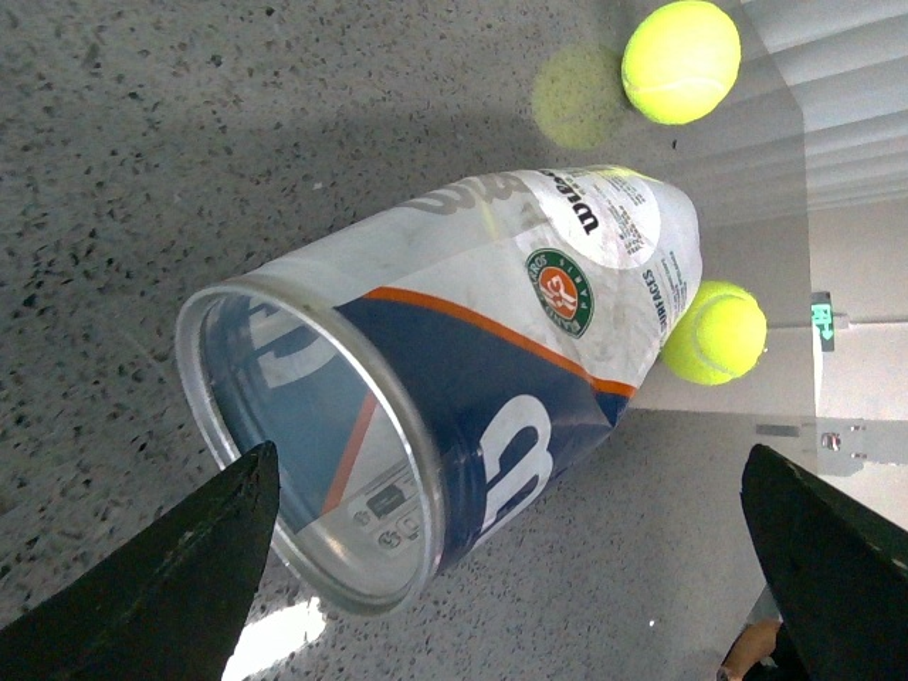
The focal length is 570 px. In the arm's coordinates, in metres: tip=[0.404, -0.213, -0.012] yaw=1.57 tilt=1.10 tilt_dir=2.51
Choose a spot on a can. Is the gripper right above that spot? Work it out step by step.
Can: pixel (440, 353)
Where the gripper would land: (467, 469)
Offset right in the image ≈ -0.004 m
Offset up in the image ≈ 0.023 m
Image right, in the arm's axes = (cos(yaw), sin(yaw)) = (cos(1.57), sin(1.57)) = (0.001, 1.000)
Image up, in the arm's axes = (-sin(yaw), cos(yaw)) = (-1.000, 0.001)
Move = offset right * image right + offset up * image up = -0.004 * (0.001, 1.000) + 0.023 * (-1.000, 0.001) = (-0.023, -0.004) m
New position = tip + move = (0.404, -0.213) + (-0.023, -0.004) = (0.381, -0.217) m
Distance to move = sqrt((-0.023)^2 + (-0.004)^2) = 0.023 m
Lined up (within 0.02 m)? 0.023 >= 0.02, so no
